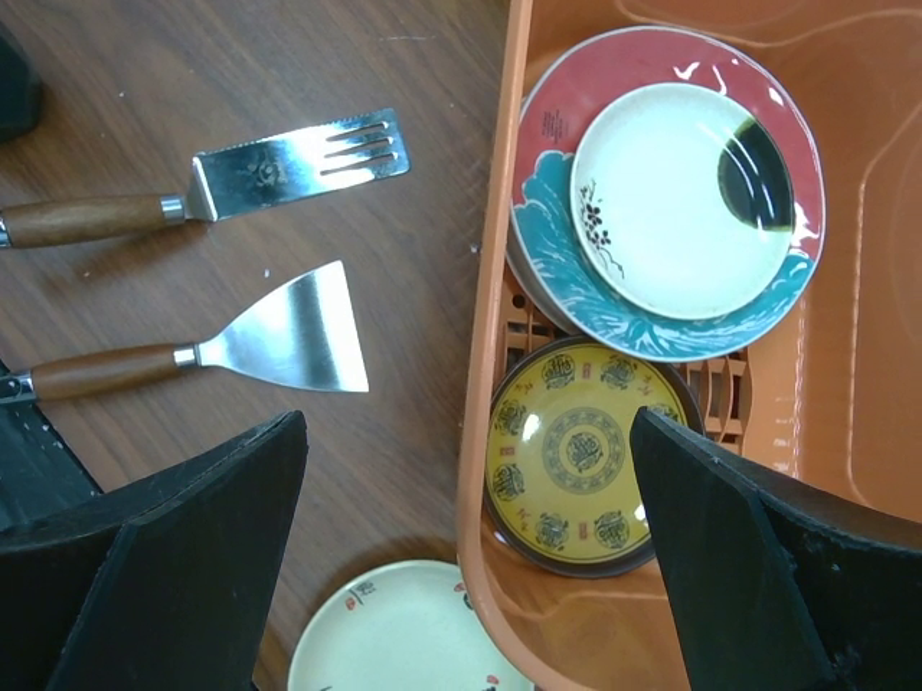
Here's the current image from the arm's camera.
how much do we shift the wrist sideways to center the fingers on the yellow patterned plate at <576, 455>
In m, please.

Around 0.068 metres to the right.

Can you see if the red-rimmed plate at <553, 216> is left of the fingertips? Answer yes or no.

no

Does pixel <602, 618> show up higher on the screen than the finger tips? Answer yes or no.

No.

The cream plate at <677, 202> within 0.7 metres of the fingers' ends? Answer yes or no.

yes

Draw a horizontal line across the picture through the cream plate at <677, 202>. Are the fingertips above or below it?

The fingertips appear below the cream plate at <677, 202> in the picture.

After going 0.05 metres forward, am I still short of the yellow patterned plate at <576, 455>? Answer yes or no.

yes

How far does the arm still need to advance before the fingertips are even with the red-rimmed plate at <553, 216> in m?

Something like 0.208 metres.

